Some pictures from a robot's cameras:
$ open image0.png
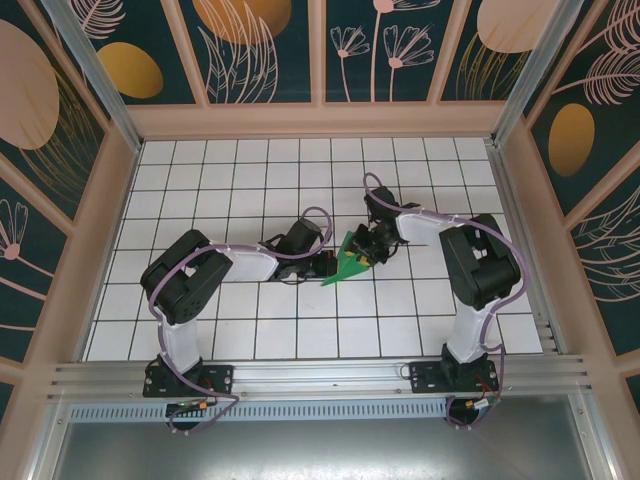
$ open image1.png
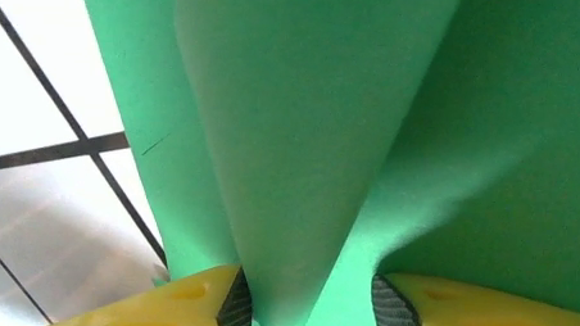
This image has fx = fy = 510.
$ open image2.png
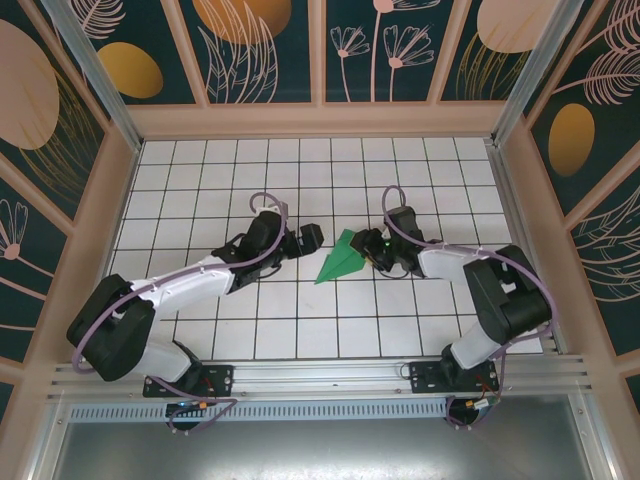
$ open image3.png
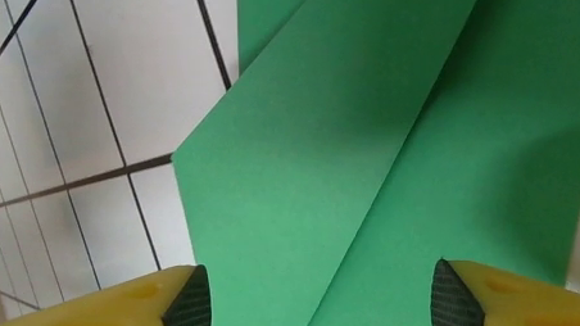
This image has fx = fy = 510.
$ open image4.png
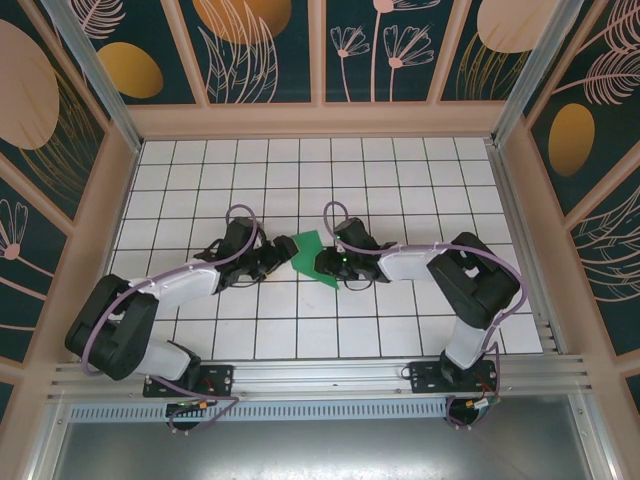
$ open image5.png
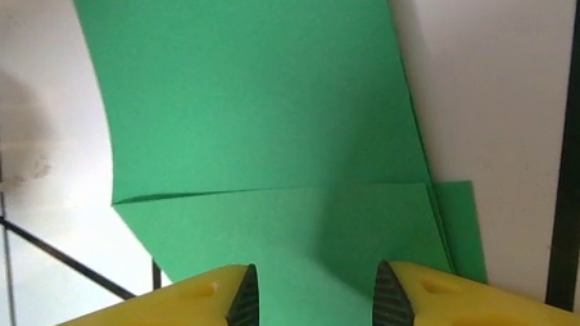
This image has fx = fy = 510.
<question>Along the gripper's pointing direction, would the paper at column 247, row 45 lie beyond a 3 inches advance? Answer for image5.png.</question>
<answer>no</answer>
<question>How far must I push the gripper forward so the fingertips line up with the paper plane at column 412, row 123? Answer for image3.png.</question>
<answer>0.9 inches</answer>
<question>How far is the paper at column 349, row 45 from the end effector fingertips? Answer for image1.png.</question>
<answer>2.0 inches</answer>
